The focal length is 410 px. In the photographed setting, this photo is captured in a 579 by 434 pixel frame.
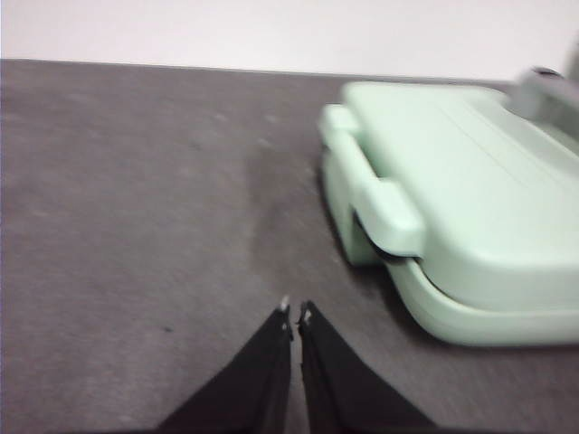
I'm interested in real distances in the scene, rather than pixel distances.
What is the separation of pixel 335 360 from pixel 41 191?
1.166 ft

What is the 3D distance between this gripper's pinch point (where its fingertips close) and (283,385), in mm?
25

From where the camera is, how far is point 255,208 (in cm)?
36.4

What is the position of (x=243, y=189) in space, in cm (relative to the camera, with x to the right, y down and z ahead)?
(-5.0, -2.6, 38.7)

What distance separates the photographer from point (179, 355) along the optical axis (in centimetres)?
23.8

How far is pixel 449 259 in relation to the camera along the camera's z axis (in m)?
0.21

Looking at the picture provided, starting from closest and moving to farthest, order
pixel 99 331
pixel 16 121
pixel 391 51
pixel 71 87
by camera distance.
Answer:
pixel 99 331 < pixel 16 121 < pixel 71 87 < pixel 391 51

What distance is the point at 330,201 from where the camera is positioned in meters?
0.34

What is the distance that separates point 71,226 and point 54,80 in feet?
1.18

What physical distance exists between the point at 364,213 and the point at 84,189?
25.4 cm

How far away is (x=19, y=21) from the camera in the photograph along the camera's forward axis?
588 millimetres

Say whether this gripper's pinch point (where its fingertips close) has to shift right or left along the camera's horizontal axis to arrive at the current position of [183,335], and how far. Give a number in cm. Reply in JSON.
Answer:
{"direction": "left", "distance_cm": 7.0}

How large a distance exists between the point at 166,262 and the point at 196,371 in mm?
93

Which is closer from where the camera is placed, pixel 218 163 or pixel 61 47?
pixel 218 163

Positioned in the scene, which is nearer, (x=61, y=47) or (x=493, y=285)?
(x=493, y=285)

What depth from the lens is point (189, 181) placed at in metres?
0.39

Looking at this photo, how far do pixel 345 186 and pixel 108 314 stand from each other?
0.18 metres

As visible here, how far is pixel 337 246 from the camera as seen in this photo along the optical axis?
1.087ft

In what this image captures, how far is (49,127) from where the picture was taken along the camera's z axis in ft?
1.48

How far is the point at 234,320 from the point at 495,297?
15.2cm

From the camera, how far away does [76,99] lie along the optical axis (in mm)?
522

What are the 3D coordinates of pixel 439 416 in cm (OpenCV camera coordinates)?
(7.7, 10.7, 22.2)

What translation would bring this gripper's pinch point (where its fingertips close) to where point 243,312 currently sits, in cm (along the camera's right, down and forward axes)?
(-3.5, 3.2, 14.5)

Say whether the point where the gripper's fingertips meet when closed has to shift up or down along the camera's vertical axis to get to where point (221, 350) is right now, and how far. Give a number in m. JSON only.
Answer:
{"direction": "down", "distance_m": 0.049}

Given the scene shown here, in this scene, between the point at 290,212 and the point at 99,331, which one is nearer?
the point at 99,331

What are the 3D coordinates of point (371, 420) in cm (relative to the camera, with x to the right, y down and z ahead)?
(1.2, 3.3, 6.7)

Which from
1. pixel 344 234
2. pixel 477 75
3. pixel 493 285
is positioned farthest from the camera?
pixel 477 75
